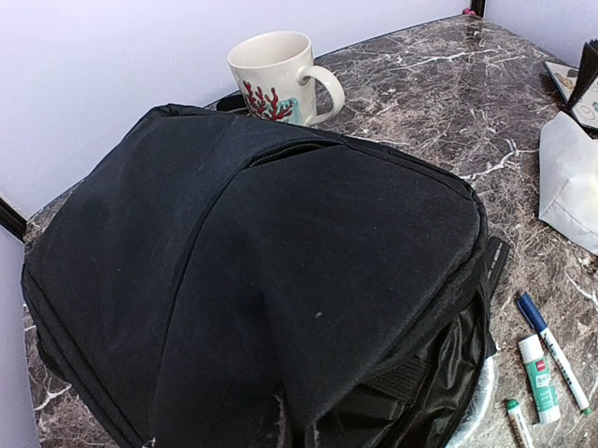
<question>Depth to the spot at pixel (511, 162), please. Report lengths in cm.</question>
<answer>About 33.7 cm.</answer>
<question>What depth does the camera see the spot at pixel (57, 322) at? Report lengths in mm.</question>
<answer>About 218 mm.</answer>
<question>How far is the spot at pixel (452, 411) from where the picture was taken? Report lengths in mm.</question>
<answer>About 199 mm.</answer>
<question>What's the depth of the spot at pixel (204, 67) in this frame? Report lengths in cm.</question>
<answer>About 48.4 cm.</answer>
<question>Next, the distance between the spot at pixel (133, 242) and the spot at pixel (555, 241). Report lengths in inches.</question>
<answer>About 16.0 in.</answer>
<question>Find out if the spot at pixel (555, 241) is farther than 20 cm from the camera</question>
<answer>Yes.</answer>
